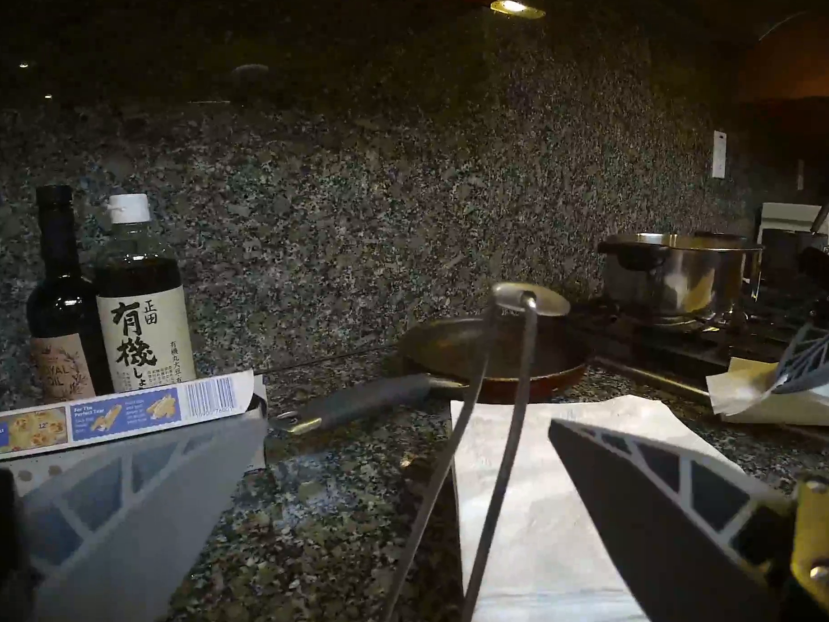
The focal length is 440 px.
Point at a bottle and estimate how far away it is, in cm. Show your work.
Location: (139, 278)
Edges: (96, 296), (181, 283)
Size in the image = √((181 − 96)² + (296 − 283)²) = 86 px
True size ≈ 6.4 cm
Depth = focal length × true size / size in the image = 440 × 6.4 / 86 = 32.7 cm
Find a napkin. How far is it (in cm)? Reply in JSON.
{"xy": [556, 605], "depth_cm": 16.2}
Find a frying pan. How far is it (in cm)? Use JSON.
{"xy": [440, 350], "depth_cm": 50.2}
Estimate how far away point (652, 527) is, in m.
0.071
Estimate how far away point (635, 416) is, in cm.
29.6
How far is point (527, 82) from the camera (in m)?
0.624
